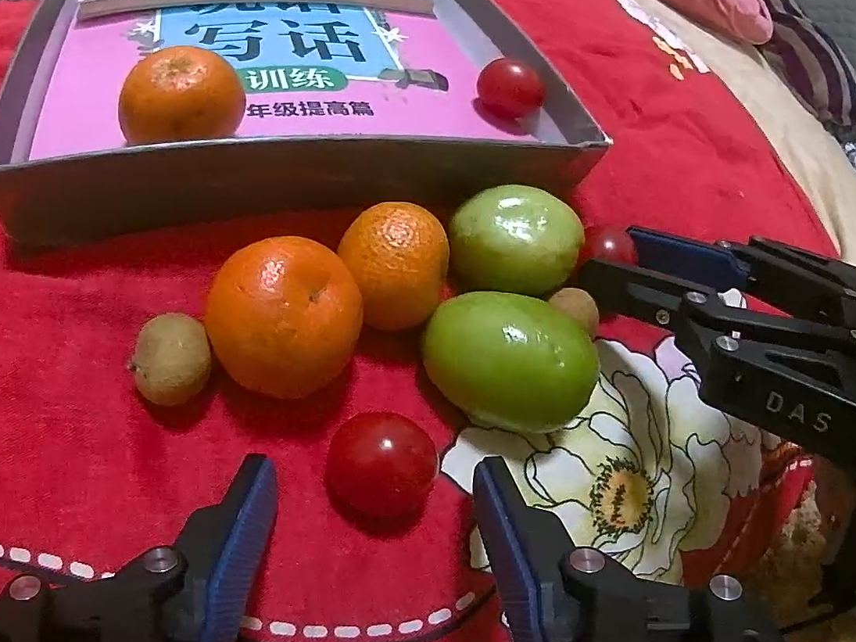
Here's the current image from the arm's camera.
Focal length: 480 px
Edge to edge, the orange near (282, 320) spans 0.039 m.
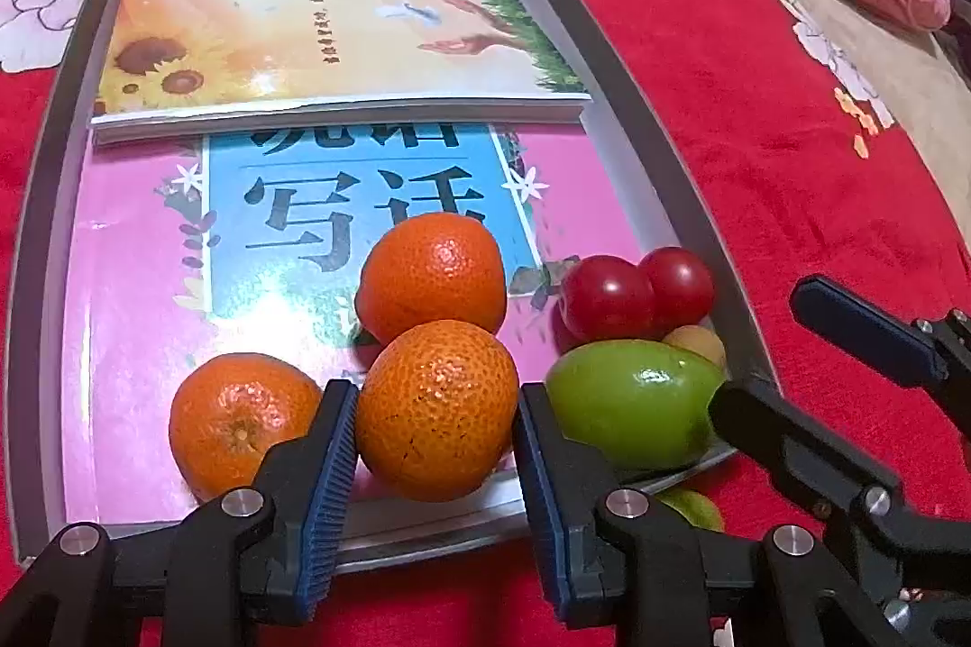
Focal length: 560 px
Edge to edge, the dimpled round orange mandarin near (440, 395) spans 0.031 m.
